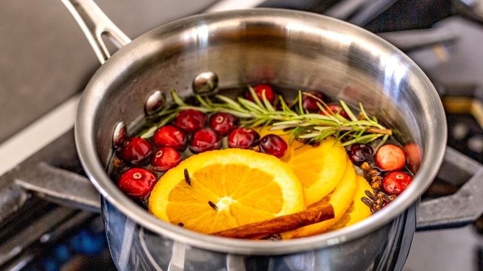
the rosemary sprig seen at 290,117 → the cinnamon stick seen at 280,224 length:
0.09 m
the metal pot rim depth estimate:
0.30 m
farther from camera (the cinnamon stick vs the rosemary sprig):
the rosemary sprig
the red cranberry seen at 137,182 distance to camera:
0.38 m
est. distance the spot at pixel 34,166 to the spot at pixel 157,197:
0.11 m
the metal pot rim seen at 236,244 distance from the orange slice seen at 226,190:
0.07 m
